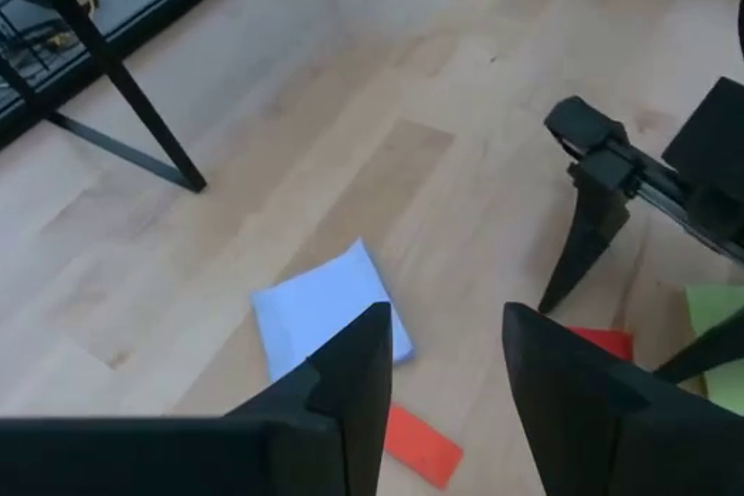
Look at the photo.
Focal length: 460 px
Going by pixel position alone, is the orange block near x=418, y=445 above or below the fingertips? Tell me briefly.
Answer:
In the camera image, the orange block near x=418, y=445 is below the fingertips.
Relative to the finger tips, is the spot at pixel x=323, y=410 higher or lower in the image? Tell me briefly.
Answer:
In the image, the spot at pixel x=323, y=410 appears lower than the finger tips.
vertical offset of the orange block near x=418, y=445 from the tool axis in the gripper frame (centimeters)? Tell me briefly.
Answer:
Estimate: 10.8 centimeters down.
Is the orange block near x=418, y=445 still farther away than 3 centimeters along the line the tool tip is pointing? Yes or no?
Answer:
Yes.
